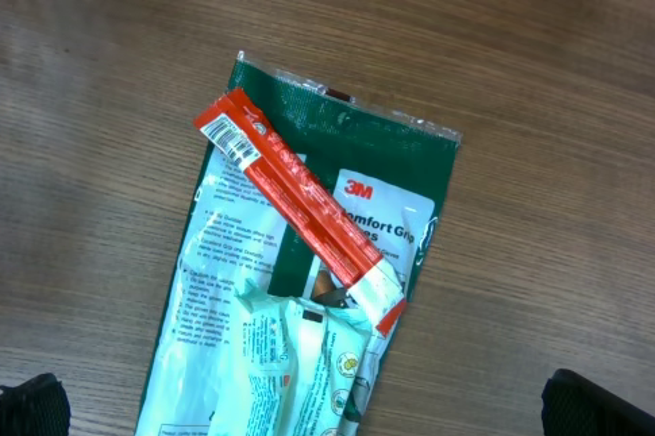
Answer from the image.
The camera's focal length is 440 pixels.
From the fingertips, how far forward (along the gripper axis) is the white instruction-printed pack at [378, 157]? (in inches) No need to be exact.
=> 7 inches
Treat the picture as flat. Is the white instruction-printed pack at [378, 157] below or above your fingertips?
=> above
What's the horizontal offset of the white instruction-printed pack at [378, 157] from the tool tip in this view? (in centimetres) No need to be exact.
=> 4 centimetres right
